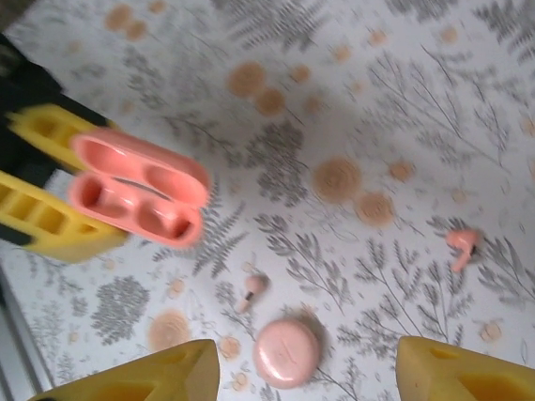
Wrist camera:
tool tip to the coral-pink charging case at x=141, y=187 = 11.1 cm
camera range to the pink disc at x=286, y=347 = 26.2 cm
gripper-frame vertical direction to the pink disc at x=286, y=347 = Down
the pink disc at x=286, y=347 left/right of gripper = Left
